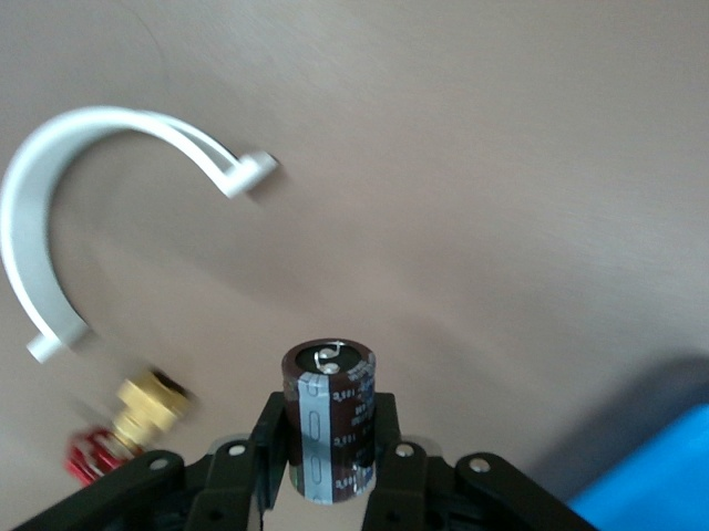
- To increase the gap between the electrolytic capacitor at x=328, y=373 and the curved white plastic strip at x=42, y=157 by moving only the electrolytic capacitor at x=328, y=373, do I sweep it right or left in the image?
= right
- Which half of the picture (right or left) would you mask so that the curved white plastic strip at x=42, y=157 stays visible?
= right
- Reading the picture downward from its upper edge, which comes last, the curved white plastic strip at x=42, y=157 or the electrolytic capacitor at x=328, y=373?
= the electrolytic capacitor
